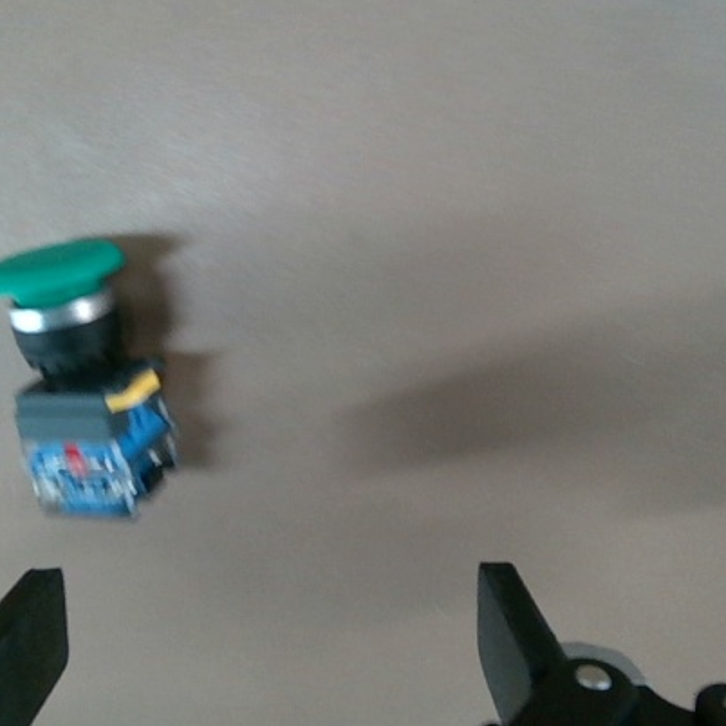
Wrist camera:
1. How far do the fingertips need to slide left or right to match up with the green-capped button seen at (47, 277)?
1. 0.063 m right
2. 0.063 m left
2. 0.063 m left
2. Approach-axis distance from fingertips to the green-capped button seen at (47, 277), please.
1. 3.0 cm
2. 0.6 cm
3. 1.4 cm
1. 3.0 cm
